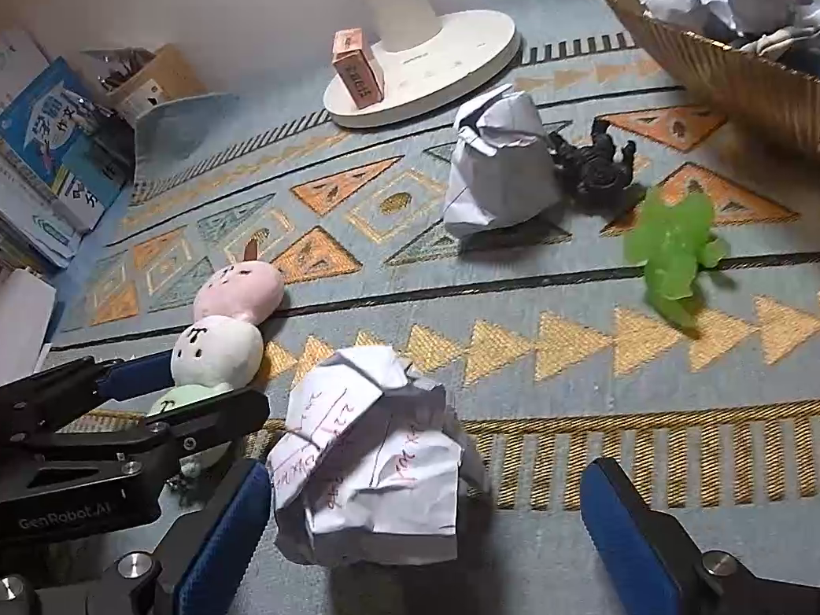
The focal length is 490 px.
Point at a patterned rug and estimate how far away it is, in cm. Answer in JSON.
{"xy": [771, 487], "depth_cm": 10.8}
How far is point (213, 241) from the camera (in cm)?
31.9
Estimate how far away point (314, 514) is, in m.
0.107
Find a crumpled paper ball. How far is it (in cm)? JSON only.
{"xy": [374, 464], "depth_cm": 11.0}
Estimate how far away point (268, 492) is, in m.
0.111
